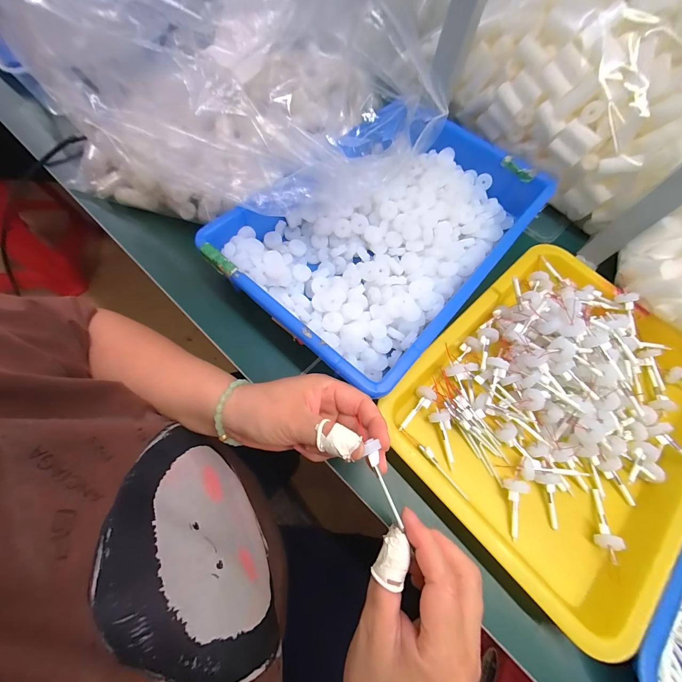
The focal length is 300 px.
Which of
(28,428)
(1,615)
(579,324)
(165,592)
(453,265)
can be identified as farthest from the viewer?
(453,265)

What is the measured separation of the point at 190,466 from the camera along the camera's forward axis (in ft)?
0.868

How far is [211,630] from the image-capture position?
209 mm

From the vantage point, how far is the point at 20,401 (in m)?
0.186

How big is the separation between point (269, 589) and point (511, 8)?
0.683 m

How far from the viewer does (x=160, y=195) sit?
0.359m

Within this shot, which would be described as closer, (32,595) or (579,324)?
(32,595)

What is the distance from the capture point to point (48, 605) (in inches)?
5.87

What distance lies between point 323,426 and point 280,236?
0.253 m

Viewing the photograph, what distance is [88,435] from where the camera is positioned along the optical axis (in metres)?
0.202

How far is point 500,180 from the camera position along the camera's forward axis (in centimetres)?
40.5

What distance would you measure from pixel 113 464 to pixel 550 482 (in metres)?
0.361

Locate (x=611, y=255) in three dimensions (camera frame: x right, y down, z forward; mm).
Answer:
(345, -109, 386)

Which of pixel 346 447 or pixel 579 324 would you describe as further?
pixel 579 324

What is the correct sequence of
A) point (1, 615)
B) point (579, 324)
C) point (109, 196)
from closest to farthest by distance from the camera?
1. point (1, 615)
2. point (579, 324)
3. point (109, 196)

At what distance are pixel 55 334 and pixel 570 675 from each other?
49.2cm

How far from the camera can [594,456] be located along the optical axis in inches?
11.51

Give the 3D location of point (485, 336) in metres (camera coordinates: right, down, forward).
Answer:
(0.155, -0.005, 0.325)

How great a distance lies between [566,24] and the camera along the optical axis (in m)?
0.340

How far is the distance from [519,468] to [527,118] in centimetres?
42.1

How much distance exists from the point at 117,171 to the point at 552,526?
613mm

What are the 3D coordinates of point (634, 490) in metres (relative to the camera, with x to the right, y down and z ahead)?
(0.293, 0.149, 0.302)

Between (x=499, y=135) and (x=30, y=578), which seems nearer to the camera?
(x=30, y=578)
